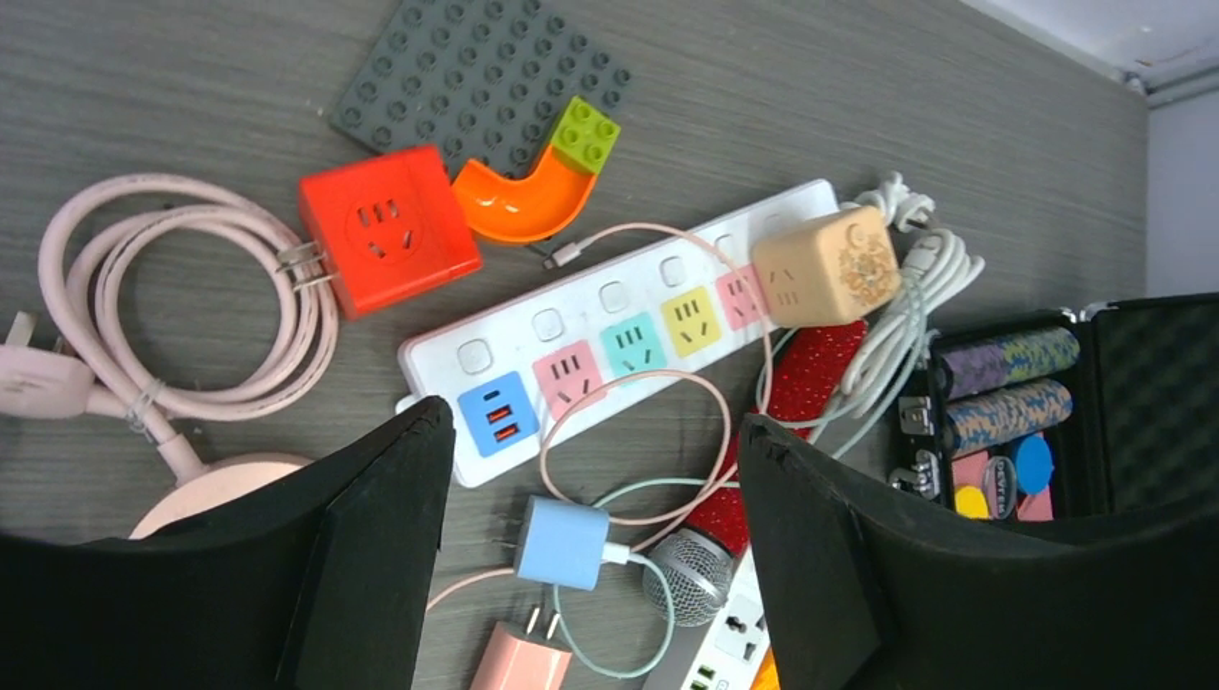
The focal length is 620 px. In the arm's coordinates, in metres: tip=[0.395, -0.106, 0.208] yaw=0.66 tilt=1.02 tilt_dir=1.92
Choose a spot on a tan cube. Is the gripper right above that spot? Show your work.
Tan cube: at (822, 265)
Going straight down, the gripper lands at: (432, 405)
Offset right in the image ~ 0.188 m
Offset up in the image ~ 0.077 m
Image right, in the arm's axes = (cos(yaw), sin(yaw)) = (cos(0.66), sin(0.66)) = (0.790, 0.613)
Image up, in the arm's axes = (-sin(yaw), cos(yaw)) = (-0.613, 0.790)
Move = offset right * image right + offset up * image up = 0.188 * (0.790, 0.613) + 0.077 * (-0.613, 0.790) = (0.101, 0.176) m
New position = tip + move = (0.395, -0.106) + (0.101, 0.176) = (0.496, 0.070) m
Length of the move = sqrt(0.101**2 + 0.176**2) = 0.203 m
Lined up (within 0.02 m)? 0.203 >= 0.02, so no
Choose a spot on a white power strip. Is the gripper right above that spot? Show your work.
White power strip: at (649, 312)
Going straight down, the gripper lands at: (432, 405)
Offset right in the image ~ 0.113 m
Offset up in the image ~ 0.053 m
Image right, in the arm's axes = (cos(yaw), sin(yaw)) = (cos(0.66), sin(0.66)) = (0.790, 0.613)
Image up, in the arm's axes = (-sin(yaw), cos(yaw)) = (-0.613, 0.790)
Move = offset right * image right + offset up * image up = 0.113 * (0.790, 0.613) + 0.053 * (-0.613, 0.790) = (0.057, 0.111) m
New position = tip + move = (0.395, -0.106) + (0.057, 0.111) = (0.452, 0.005) m
Length of the move = sqrt(0.057**2 + 0.111**2) = 0.125 m
Lined up (within 0.02 m)? 0.125 >= 0.02, so no
